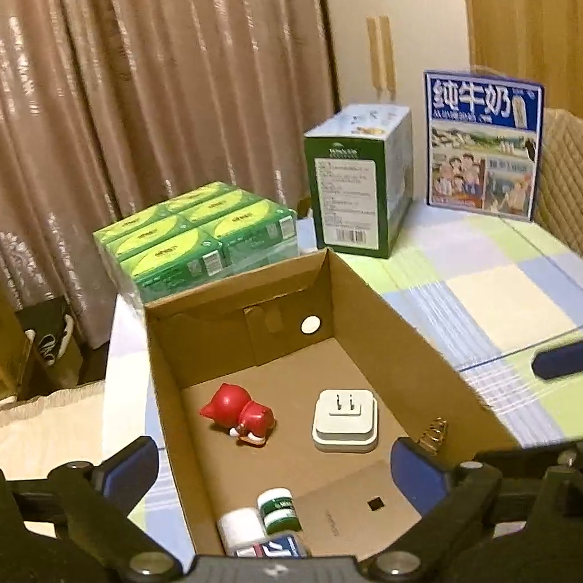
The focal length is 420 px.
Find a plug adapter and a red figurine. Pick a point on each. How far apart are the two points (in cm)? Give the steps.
Plug adapter: pixel (344, 425), depth ≈ 39.5 cm
Red figurine: pixel (231, 408), depth ≈ 41.8 cm
Offset across the image ≈ 11.1 cm
Depth offset = 41.8 − 39.5 = 2.3 cm
Total distance = √(offset across the image² + depth offset²) = √(11.1² + 2.3²) = 11.3 cm
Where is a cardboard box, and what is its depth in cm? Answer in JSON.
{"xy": [359, 156], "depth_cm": 56.2}
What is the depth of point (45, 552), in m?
0.056
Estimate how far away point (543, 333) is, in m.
0.484
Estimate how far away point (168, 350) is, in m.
0.458
